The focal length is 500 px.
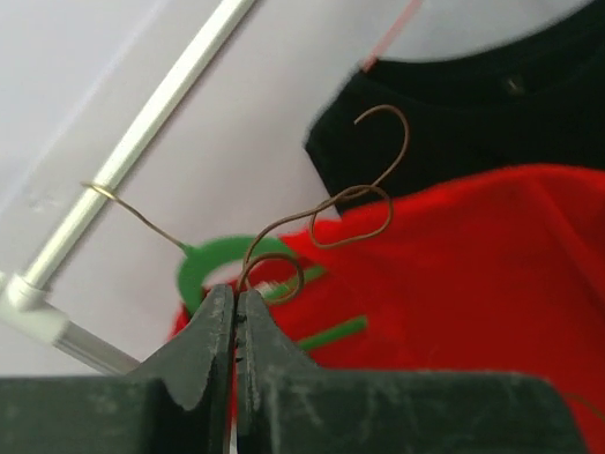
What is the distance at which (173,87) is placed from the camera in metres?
0.30

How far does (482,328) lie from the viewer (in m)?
0.33

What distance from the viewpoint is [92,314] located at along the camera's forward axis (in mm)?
531

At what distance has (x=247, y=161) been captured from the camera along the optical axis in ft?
1.76

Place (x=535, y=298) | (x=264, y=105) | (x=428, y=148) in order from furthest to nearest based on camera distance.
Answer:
1. (x=264, y=105)
2. (x=428, y=148)
3. (x=535, y=298)

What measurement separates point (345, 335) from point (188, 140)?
26.4 cm

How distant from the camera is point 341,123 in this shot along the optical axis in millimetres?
467

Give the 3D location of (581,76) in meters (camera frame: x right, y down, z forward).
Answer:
(0.176, -0.096, 0.342)

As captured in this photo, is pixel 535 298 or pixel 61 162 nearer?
pixel 535 298

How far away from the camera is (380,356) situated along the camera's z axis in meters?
0.37

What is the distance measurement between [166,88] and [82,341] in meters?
0.18

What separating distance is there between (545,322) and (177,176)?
0.36 m

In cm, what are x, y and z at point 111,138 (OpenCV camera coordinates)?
(-19.2, -9.0, 48.4)

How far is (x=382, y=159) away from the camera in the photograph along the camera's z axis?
478mm

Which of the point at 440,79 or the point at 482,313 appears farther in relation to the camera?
the point at 440,79

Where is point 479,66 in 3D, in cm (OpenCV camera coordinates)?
(12.9, -11.9, 38.9)

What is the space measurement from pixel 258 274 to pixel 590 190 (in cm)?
20.1

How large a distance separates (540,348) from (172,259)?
362 millimetres

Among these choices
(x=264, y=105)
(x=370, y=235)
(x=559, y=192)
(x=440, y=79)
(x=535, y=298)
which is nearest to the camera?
(x=559, y=192)

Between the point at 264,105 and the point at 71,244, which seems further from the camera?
the point at 264,105

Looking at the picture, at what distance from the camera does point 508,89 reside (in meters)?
0.39

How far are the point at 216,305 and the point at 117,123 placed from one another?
1.352 feet

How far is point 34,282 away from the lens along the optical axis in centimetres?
29.9
